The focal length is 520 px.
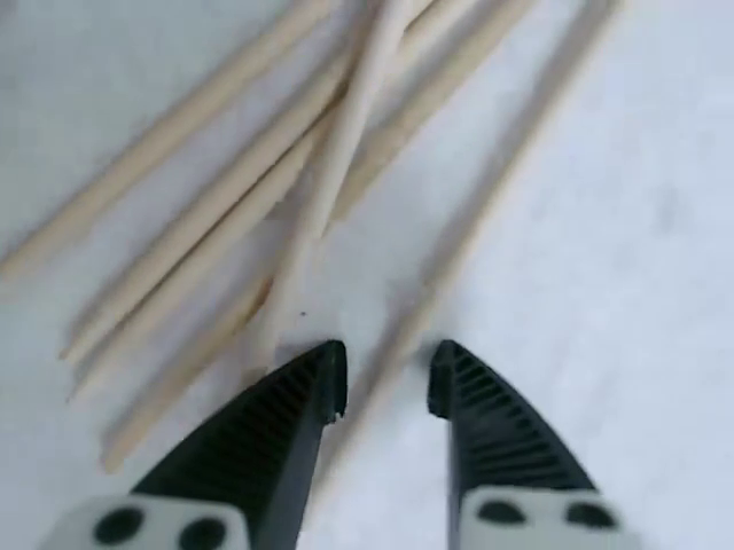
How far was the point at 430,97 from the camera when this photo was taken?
0.404 ft

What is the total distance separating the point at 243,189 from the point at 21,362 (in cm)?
7.3

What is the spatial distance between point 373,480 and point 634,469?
0.081 metres

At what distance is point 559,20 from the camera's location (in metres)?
0.122

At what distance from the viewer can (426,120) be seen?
0.125 metres

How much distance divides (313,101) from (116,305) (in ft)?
0.225

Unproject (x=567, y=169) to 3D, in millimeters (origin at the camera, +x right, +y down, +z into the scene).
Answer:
(52, -25, 132)

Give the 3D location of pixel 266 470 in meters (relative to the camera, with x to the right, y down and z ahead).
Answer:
(-0.016, 0.034, 0.089)

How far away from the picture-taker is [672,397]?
154 millimetres

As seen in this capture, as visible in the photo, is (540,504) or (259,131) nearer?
(540,504)

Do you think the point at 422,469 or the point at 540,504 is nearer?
the point at 540,504

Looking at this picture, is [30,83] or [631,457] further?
[631,457]

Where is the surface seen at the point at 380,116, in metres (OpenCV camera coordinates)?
(0.005, -0.037, 0.126)

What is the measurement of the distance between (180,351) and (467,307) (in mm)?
77

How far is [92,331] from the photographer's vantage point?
129 millimetres

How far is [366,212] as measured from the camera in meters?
0.132

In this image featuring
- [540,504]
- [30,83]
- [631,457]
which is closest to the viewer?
[540,504]

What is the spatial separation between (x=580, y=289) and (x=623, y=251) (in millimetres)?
15

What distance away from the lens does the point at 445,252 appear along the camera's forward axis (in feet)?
0.447

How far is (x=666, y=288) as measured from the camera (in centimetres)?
14.4

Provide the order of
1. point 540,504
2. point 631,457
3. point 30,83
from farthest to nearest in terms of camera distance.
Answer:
point 631,457, point 30,83, point 540,504

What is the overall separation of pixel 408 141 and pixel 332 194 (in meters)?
0.023

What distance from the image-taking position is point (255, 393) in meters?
0.108
